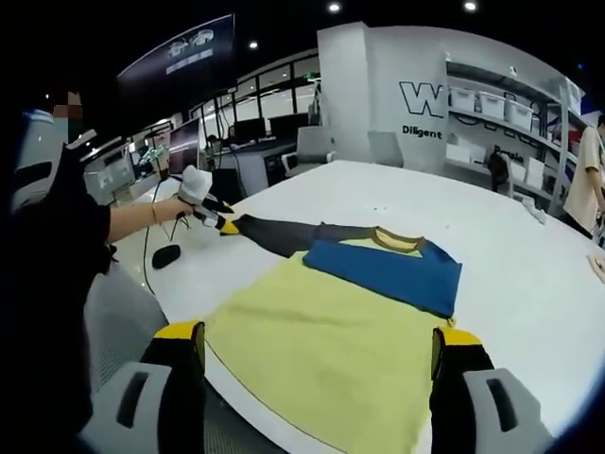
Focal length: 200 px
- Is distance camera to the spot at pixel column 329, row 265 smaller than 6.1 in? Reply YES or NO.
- NO
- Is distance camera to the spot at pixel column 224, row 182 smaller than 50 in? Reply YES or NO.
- NO
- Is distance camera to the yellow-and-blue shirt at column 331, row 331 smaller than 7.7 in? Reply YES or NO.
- NO
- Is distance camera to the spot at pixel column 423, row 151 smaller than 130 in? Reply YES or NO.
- YES
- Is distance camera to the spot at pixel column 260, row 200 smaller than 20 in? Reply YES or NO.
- NO
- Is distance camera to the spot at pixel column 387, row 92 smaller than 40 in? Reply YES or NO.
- NO
